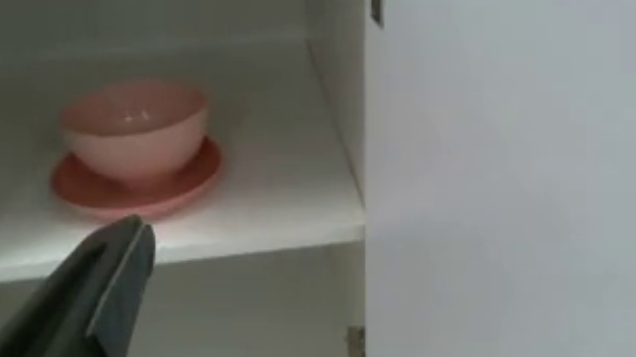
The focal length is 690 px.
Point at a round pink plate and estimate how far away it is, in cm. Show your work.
Location: (112, 200)
Opposite edges: (58, 194), (217, 175)
Size in pixels = sqrt((217 - 58)**2 + (194 - 175)**2) = 160 px
Real size ~ 14.6 cm
Distance = focal length * real size / size in pixels = 690 * 14.6 / 160 = 63.0 cm
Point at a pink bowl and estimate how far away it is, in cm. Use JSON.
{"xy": [154, 148], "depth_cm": 61.2}
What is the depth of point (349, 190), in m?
0.654
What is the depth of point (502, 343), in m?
0.412
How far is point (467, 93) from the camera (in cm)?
38.2
